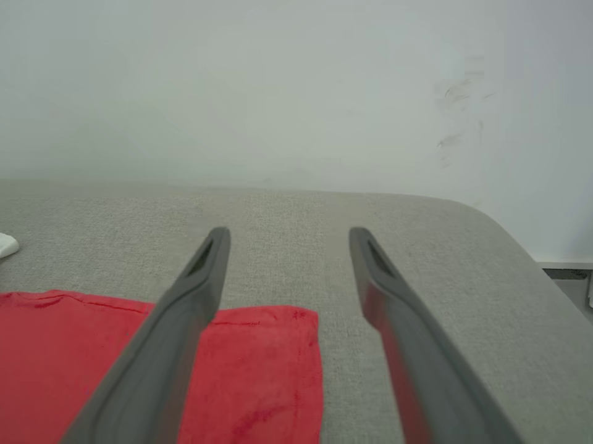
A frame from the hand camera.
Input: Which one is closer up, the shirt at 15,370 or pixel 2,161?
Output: That's the shirt at 15,370.
